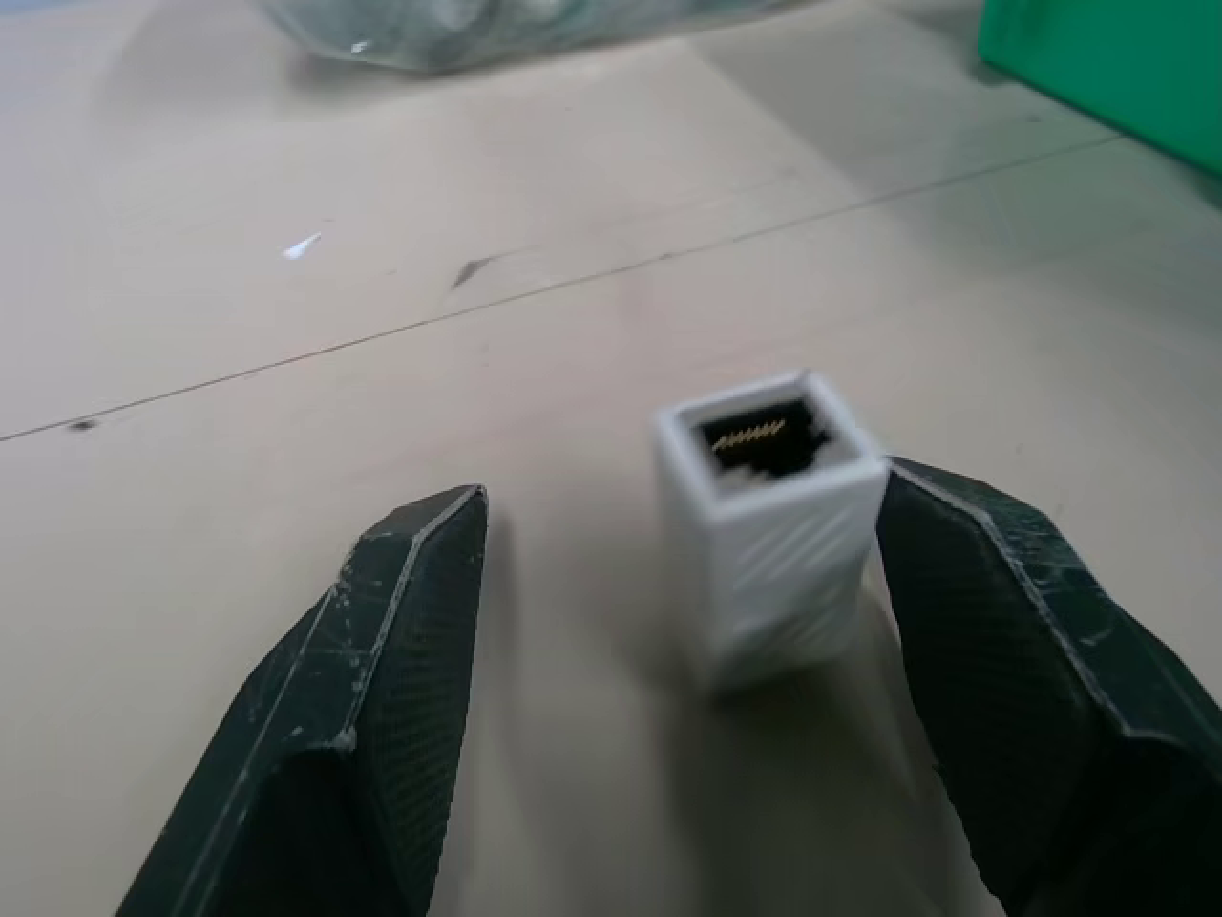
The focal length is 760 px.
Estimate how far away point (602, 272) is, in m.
0.16
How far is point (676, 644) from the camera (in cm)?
9.7
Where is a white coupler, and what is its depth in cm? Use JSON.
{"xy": [768, 522], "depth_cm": 7.5}
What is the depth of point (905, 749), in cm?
8.5
